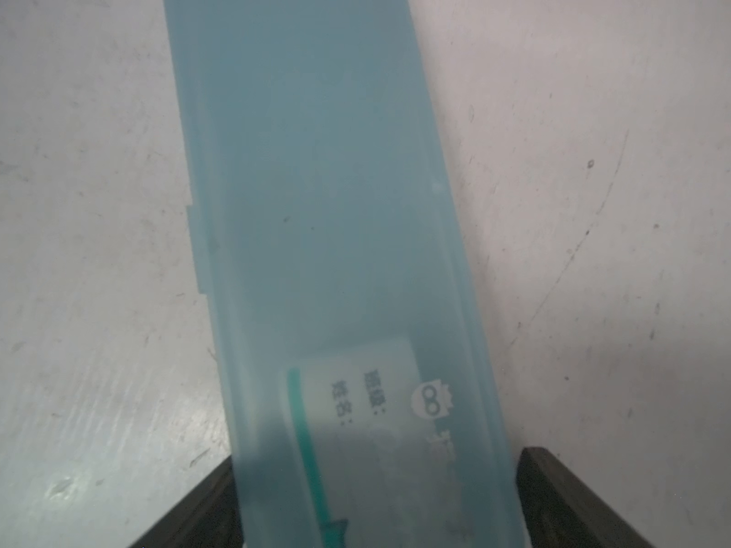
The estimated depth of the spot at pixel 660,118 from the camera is 0.11 m.
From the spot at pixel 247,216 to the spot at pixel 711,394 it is 0.16 m.
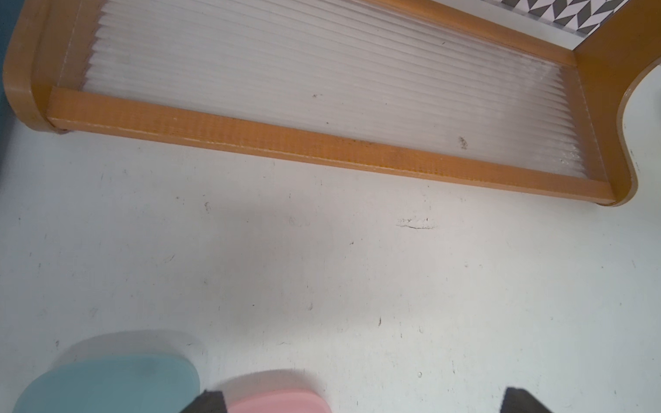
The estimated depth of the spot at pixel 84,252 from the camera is 0.18 m.
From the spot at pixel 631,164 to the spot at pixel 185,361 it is 0.45 m.
